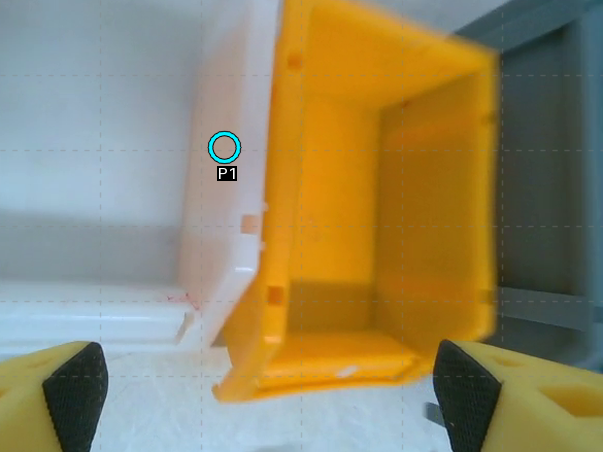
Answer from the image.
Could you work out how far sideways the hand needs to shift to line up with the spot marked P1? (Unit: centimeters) left: 1.8 cm
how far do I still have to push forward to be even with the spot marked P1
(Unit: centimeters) 8.7 cm
